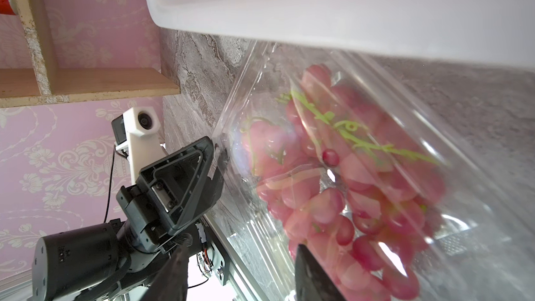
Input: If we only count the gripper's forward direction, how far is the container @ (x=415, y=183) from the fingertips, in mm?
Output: 42
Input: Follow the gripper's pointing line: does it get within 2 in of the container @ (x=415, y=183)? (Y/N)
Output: N
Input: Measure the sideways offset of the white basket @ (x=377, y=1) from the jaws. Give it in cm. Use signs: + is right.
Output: 3
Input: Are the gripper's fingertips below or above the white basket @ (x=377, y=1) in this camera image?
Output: below
